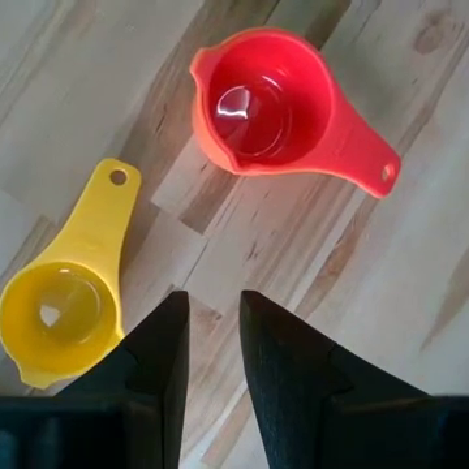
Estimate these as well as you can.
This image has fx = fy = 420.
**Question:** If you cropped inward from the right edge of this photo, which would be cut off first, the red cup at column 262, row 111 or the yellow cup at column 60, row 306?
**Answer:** The red cup

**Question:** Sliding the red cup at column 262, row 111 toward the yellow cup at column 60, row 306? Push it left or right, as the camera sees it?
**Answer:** Left

